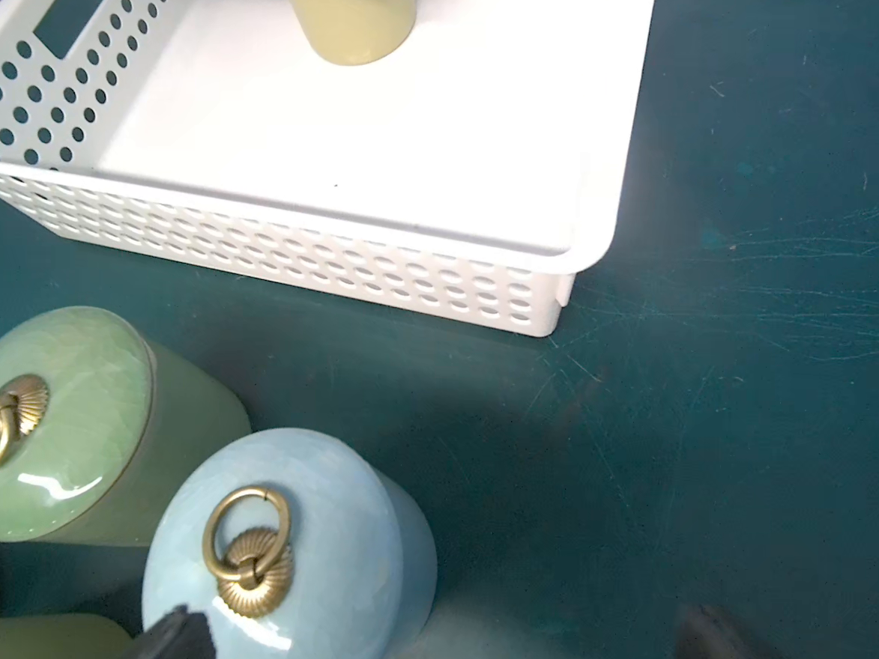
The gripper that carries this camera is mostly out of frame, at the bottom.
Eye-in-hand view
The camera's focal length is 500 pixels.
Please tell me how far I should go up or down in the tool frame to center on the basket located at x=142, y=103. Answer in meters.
Up 0.081 m.
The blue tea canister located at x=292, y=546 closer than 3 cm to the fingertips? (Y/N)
N.
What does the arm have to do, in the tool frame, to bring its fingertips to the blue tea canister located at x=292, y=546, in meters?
Left 0.042 m, down 0.023 m, forward 0.046 m.
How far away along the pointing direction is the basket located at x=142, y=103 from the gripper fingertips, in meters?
0.328 m.
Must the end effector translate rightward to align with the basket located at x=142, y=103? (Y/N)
N.
